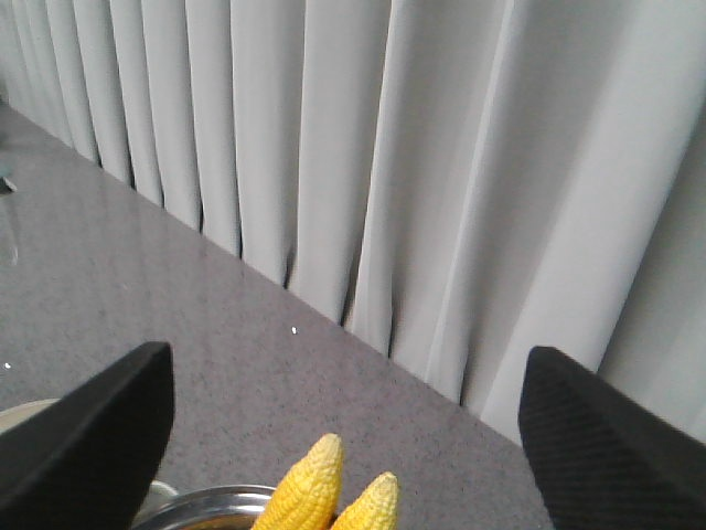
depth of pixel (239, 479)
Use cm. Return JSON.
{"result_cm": 57.9}
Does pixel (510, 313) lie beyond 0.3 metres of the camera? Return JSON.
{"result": true}
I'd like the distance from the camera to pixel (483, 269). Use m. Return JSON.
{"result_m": 0.596}
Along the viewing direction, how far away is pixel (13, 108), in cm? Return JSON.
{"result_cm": 155.1}
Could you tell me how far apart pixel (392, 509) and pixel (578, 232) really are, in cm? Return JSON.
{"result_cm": 29.9}
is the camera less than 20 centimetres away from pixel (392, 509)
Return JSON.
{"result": false}
